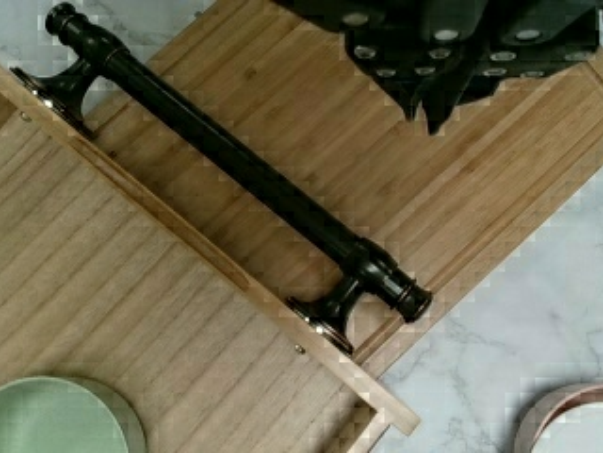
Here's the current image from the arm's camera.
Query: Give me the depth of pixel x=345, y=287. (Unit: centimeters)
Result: 35.0 centimeters
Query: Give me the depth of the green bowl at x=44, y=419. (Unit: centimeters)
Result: 40.6 centimeters
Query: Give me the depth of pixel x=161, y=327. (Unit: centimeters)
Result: 42.3 centimeters
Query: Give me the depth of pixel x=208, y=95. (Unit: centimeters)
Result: 45.3 centimeters
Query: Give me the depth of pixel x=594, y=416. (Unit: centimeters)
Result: 37.5 centimeters
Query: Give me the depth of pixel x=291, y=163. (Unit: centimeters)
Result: 44.0 centimeters
